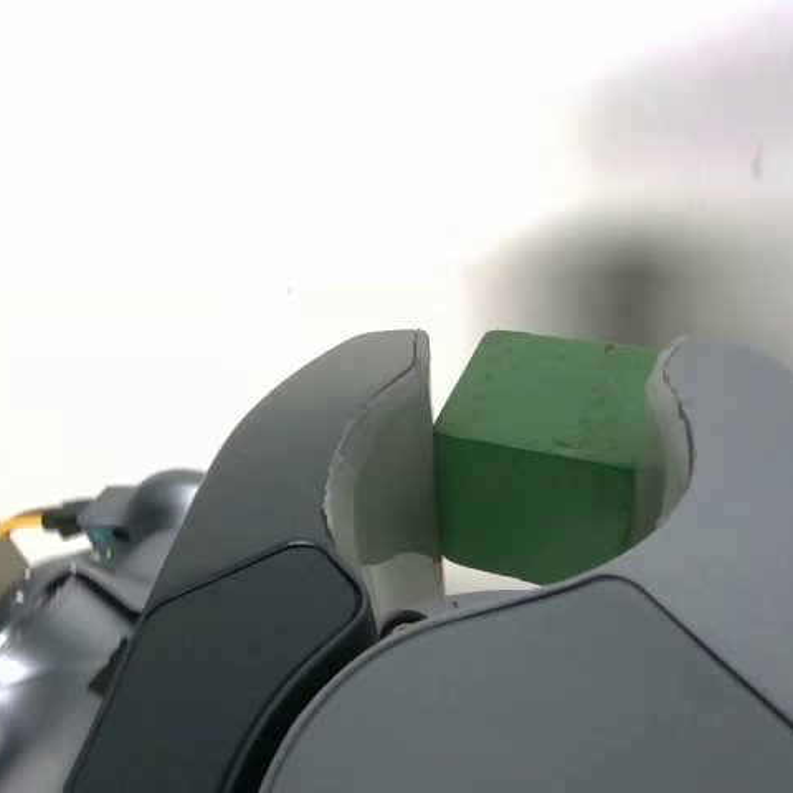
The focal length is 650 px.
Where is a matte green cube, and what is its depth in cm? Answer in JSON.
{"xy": [537, 433], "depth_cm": 11.2}
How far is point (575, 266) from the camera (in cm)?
25.4
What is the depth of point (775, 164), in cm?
22.0
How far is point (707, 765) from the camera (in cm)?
4.8
